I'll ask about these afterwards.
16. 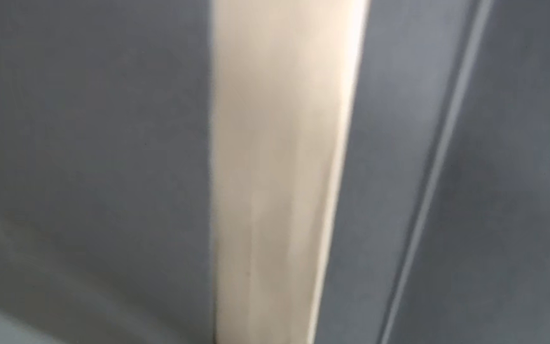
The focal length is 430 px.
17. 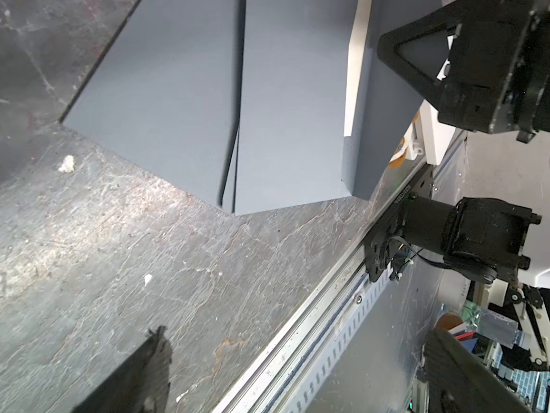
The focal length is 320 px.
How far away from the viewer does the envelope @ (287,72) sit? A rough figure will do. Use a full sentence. In this image, the depth of the envelope @ (287,72) is roughly 9 inches.
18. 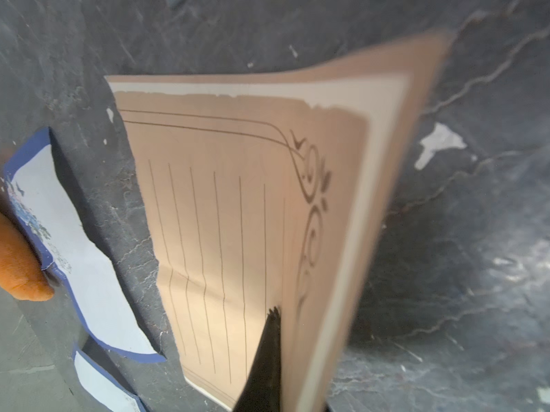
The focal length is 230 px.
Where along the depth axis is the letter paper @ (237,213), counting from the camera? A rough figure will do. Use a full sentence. The letter paper @ (237,213) has a depth from the camera of 4 inches.
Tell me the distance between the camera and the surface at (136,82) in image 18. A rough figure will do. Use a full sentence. In camera coordinates, the surface at (136,82) in image 18 has a depth of 4 inches.
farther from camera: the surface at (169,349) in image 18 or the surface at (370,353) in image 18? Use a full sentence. Between the surface at (169,349) in image 18 and the surface at (370,353) in image 18, the one lying at greater depth is the surface at (169,349) in image 18.
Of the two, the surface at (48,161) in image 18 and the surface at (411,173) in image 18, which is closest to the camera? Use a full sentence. The nearer to the camera, of the surface at (48,161) in image 18 and the surface at (411,173) in image 18, is the surface at (411,173) in image 18.
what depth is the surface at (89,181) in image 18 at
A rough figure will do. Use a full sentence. The surface at (89,181) in image 18 is at a depth of 6 inches.
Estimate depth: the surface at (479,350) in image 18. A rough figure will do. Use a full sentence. The distance from the camera to the surface at (479,350) in image 18 is 3 inches.
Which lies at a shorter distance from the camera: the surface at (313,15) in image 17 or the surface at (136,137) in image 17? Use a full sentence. Checking the surface at (313,15) in image 17 against the surface at (136,137) in image 17, the one with less depth is the surface at (136,137) in image 17.
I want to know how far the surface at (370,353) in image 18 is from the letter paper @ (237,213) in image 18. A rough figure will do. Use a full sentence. The distance of the surface at (370,353) in image 18 from the letter paper @ (237,213) in image 18 is about 3 inches.
